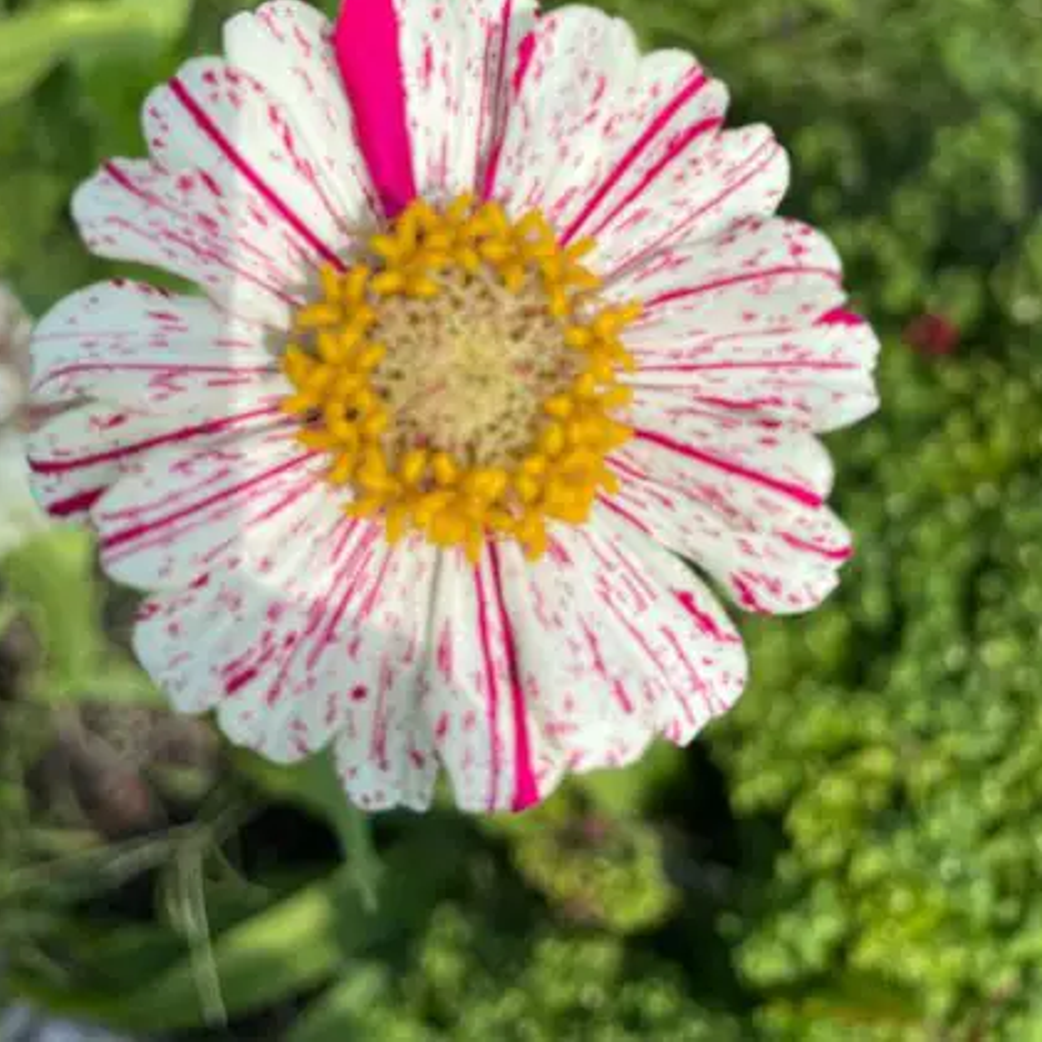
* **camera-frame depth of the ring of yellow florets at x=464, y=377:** 184 mm
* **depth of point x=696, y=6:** 296 mm
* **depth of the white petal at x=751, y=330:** 178 mm
